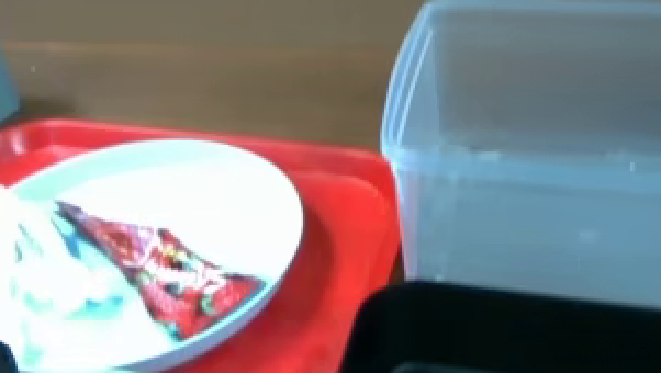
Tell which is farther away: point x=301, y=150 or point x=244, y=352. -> point x=301, y=150
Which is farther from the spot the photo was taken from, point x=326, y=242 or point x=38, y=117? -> point x=38, y=117
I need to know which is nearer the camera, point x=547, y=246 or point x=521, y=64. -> point x=547, y=246
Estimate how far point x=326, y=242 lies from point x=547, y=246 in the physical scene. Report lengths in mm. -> ~133 mm
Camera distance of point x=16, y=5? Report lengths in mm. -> ~672 mm
